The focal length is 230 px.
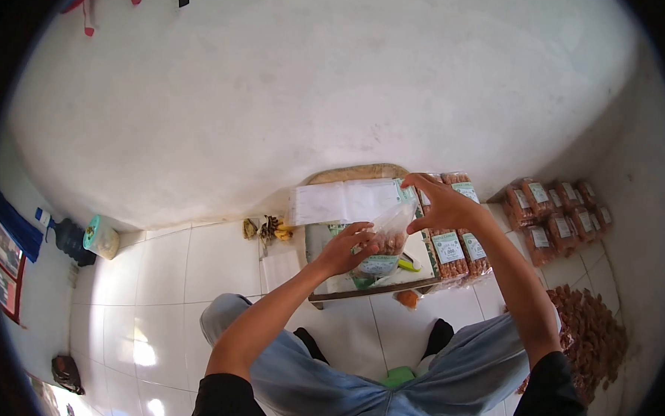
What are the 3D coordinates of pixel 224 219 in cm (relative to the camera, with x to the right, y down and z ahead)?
(-51.6, 5.0, 100.6)

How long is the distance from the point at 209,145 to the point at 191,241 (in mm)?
557

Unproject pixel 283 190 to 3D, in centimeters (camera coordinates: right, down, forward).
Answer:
(-18.8, -6.9, 87.3)

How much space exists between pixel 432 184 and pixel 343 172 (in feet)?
1.52

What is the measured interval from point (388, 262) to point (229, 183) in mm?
657

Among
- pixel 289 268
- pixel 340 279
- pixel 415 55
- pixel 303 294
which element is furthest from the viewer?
pixel 289 268

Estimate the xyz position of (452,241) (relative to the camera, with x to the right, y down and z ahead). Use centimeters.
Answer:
(39.7, 10.8, 67.8)

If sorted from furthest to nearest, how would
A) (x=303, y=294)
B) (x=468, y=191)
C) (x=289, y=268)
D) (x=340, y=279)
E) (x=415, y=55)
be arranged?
(x=289, y=268) → (x=468, y=191) → (x=340, y=279) → (x=415, y=55) → (x=303, y=294)

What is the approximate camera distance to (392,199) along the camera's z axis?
75.2 cm

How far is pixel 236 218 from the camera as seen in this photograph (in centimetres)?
99.2

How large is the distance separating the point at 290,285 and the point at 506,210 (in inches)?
39.05

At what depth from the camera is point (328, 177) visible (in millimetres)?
795

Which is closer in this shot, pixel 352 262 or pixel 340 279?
pixel 352 262

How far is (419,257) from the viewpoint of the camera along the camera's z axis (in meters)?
0.63

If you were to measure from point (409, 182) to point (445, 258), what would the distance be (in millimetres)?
404

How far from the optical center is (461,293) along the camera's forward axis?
699 millimetres

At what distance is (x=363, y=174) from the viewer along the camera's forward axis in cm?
78.6

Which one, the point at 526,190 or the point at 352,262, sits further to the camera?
the point at 526,190

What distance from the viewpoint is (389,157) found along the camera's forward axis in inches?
29.58

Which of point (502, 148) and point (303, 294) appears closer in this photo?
point (303, 294)

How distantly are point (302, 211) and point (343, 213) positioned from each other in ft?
0.45

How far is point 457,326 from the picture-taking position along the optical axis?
631 millimetres

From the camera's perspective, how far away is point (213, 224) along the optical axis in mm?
1026
